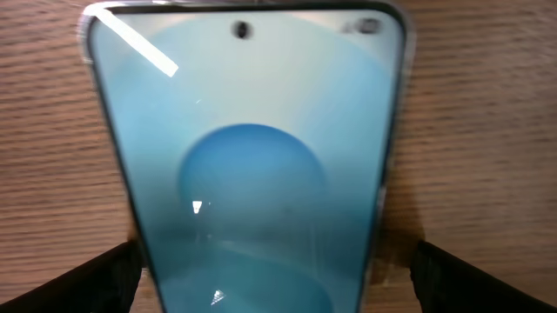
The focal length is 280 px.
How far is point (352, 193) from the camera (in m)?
0.084
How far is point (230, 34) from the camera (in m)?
0.063
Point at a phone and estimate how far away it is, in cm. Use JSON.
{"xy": [248, 89], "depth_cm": 6.8}
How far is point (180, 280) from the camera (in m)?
0.098
